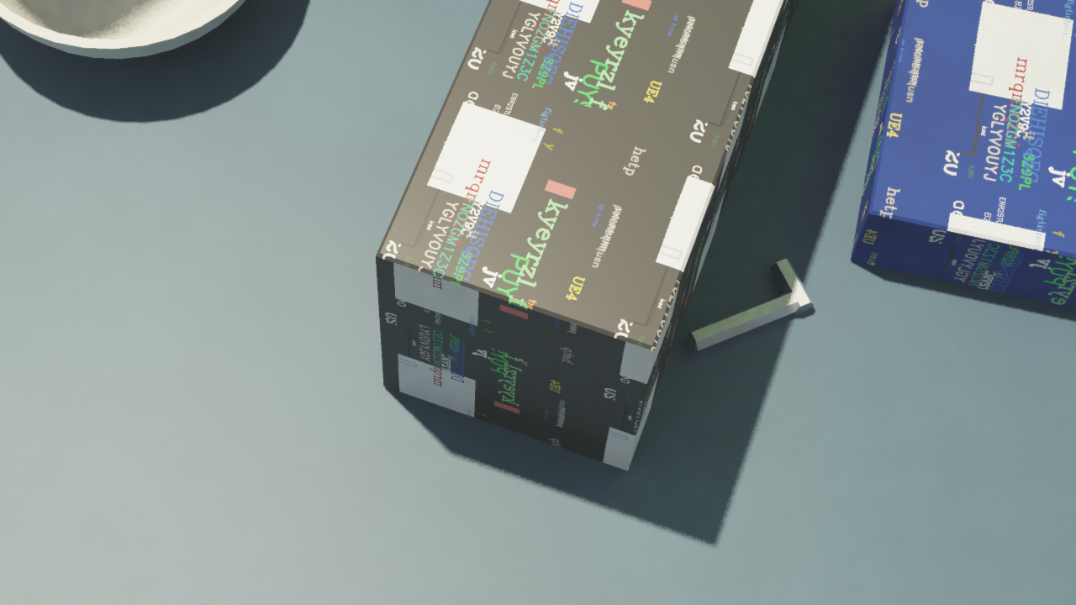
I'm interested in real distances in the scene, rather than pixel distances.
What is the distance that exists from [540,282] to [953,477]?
0.454 ft

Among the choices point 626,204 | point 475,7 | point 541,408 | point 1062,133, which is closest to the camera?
point 626,204

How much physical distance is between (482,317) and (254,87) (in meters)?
0.137

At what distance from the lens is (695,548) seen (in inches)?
21.35

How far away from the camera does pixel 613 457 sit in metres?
0.546

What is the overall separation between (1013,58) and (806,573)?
0.512ft

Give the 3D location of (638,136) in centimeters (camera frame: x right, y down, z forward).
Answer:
(2.4, -4.0, 50.6)

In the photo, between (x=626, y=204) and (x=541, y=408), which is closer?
(x=626, y=204)

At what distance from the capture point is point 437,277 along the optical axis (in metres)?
0.488

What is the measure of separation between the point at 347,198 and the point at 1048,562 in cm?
21.4

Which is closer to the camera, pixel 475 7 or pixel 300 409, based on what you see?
pixel 300 409

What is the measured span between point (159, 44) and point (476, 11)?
0.097 meters

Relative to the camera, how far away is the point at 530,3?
0.521 meters

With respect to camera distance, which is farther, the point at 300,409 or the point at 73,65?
the point at 73,65

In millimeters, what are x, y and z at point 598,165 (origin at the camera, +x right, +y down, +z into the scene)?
(14, -33, 501)

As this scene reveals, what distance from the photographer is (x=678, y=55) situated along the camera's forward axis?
51.6 cm

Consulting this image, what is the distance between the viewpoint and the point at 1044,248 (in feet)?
1.813

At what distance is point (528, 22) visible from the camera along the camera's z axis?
1.701 feet

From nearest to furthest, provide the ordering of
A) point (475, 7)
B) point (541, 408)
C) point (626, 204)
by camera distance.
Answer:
point (626, 204)
point (541, 408)
point (475, 7)

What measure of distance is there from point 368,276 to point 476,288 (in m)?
0.092

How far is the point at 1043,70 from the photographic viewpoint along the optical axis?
577 millimetres

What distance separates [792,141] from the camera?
59.7 cm

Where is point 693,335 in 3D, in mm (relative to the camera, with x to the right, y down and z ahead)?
(42, 9, 563)
